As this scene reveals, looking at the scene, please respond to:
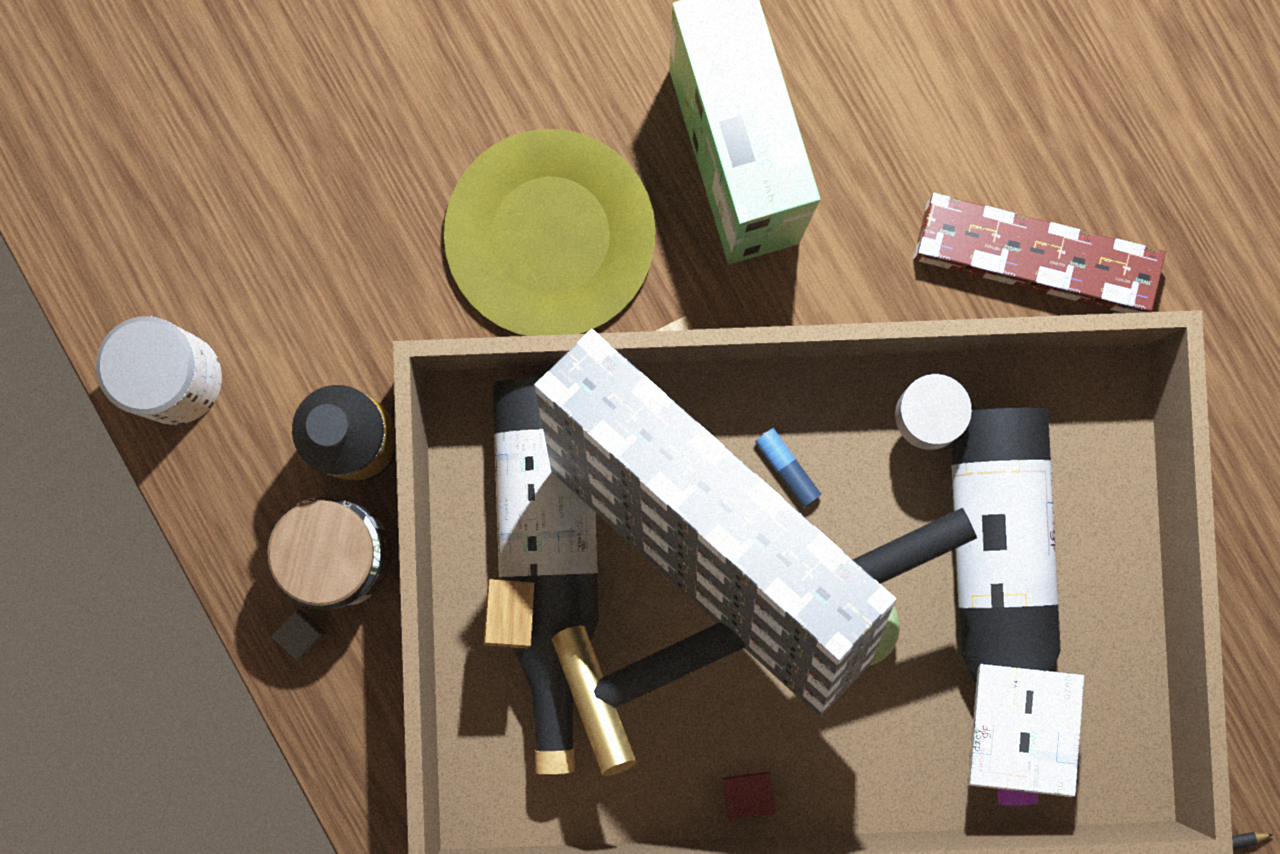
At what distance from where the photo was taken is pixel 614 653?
1667 millimetres

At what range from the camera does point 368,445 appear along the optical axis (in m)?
1.559

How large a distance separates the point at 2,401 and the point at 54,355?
0.080 meters

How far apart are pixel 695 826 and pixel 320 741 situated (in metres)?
0.302

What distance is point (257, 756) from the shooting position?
2418mm

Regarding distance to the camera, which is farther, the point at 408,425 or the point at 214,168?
the point at 214,168

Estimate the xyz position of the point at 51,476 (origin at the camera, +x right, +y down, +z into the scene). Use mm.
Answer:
(-679, 57, 2441)

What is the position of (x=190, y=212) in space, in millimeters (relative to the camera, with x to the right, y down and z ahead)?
(-360, -172, 1695)

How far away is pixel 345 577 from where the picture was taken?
1.578m

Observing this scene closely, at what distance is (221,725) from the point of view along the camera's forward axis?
2.421 meters

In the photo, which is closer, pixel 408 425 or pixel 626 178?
pixel 408 425

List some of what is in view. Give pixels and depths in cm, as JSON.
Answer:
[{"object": "box", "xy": [710, 523], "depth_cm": 138.5}, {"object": "jar", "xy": [328, 553], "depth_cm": 157.9}]

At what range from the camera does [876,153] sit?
169.8 cm

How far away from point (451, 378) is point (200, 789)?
931 mm

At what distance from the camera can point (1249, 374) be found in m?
1.685

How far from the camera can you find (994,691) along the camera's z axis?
1579mm

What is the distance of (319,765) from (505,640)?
21.1 cm
